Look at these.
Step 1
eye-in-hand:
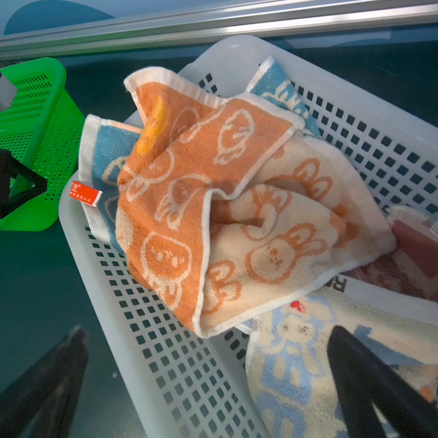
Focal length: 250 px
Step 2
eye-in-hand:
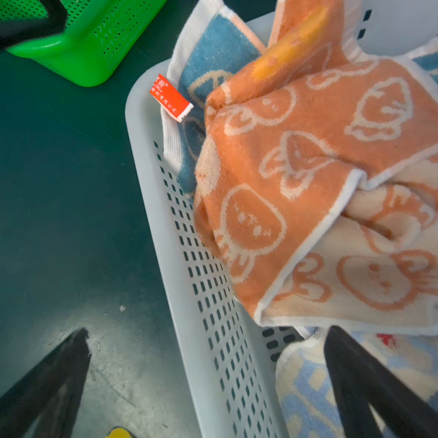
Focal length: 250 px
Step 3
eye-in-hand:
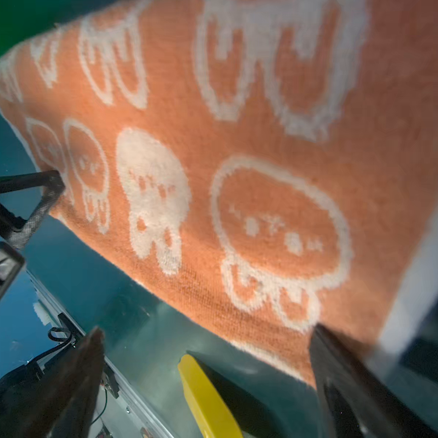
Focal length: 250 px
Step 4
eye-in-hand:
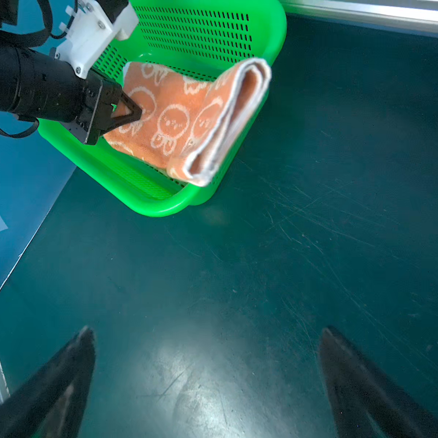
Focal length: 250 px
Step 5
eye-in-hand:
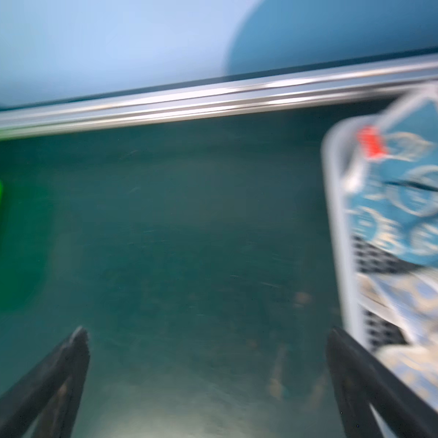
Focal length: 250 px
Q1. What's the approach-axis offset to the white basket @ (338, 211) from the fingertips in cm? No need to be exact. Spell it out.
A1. Fifteen centimetres.

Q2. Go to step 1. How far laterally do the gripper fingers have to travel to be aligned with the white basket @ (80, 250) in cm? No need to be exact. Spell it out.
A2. Eleven centimetres to the left.

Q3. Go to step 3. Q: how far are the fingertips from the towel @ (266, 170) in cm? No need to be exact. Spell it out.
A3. Seven centimetres.

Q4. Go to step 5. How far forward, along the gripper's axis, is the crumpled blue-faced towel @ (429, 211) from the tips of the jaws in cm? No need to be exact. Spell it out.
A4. Eighteen centimetres.

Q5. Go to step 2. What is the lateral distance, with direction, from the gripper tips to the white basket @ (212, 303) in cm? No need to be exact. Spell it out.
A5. One centimetre to the right.

